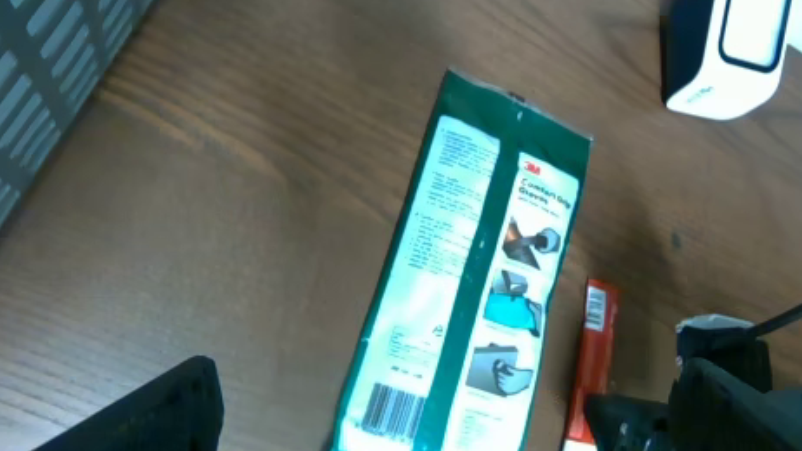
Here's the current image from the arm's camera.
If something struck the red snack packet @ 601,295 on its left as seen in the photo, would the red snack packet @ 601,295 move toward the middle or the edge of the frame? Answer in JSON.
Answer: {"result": "the edge"}
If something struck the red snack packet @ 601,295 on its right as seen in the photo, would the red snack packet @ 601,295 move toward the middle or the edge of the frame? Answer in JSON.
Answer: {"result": "the middle"}
